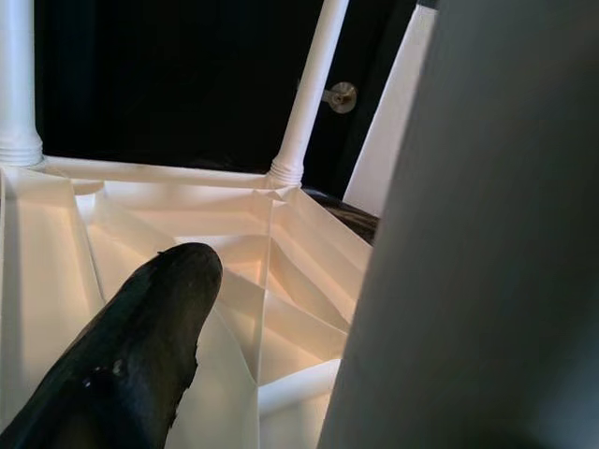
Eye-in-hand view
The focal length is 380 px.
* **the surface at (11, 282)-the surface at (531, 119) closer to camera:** The surface at (531, 119)
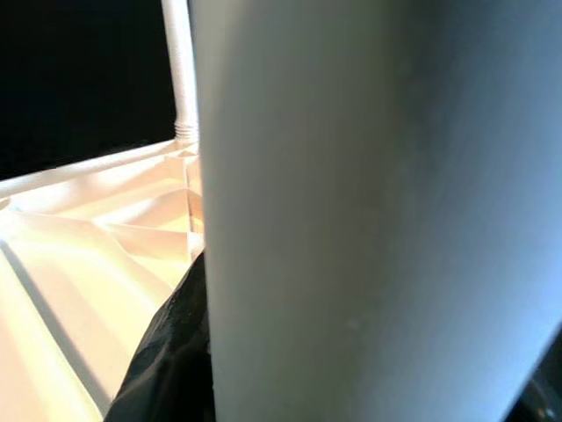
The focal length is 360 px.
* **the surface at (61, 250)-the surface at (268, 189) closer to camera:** The surface at (268, 189)
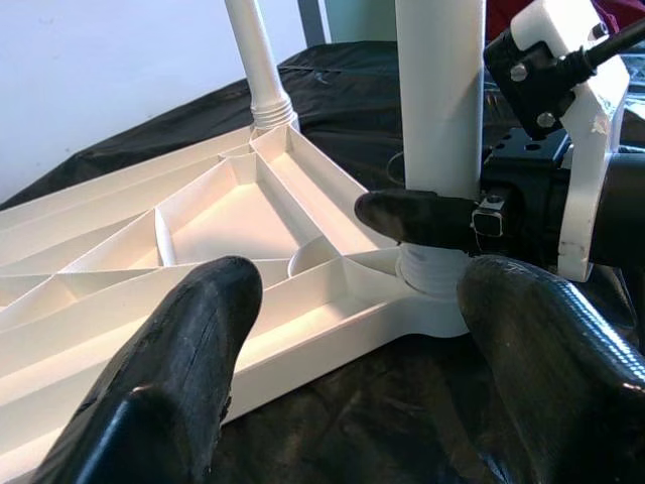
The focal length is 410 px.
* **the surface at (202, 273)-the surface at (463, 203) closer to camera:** The surface at (202, 273)
